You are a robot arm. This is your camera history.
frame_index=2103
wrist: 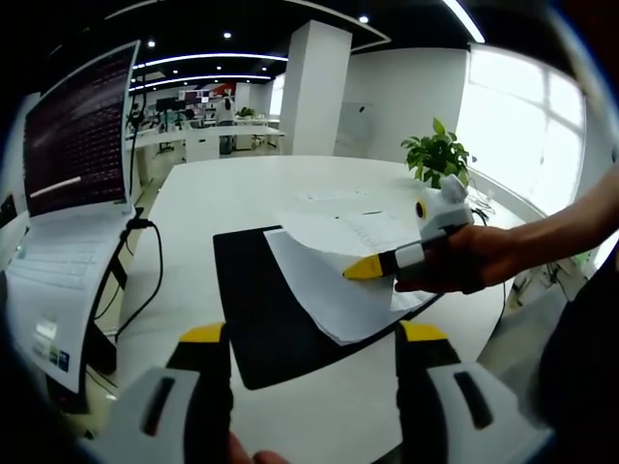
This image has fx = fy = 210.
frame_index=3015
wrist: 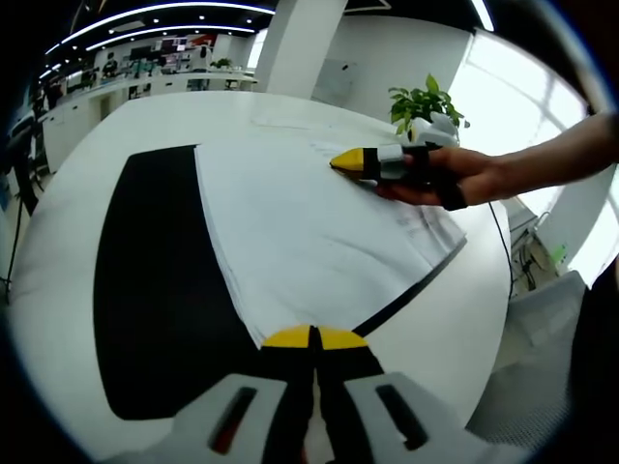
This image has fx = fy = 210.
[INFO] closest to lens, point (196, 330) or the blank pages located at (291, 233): Point (196, 330)
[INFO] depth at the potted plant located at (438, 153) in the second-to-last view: 81 centimeters
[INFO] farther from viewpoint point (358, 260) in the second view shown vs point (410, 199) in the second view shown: Point (410, 199) in the second view shown
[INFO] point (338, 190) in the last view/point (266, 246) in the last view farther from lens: Point (338, 190) in the last view
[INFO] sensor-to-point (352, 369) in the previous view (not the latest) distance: 21 centimeters
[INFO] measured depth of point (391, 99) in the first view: 252 centimeters
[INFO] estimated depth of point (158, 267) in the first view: 30 centimeters
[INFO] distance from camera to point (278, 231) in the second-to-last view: 45 centimeters
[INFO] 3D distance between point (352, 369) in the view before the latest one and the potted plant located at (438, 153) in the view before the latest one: 100 centimeters
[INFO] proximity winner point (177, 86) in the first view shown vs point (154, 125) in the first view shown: Point (154, 125) in the first view shown
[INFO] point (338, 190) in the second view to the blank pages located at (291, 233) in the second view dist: 10 centimeters
